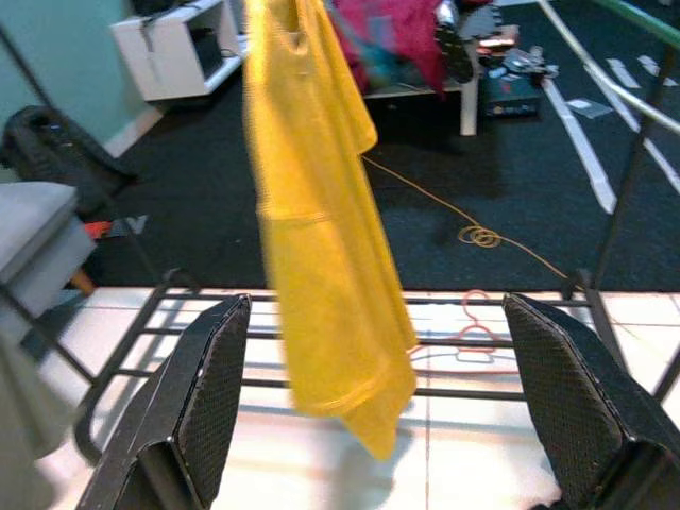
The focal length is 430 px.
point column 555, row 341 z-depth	3.5 in.
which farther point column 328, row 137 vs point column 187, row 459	Point column 328, row 137.
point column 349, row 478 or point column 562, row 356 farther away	Point column 349, row 478.
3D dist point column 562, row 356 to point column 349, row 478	32.6 in.
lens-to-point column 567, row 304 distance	34.2 in.
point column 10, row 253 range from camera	37.2 in.
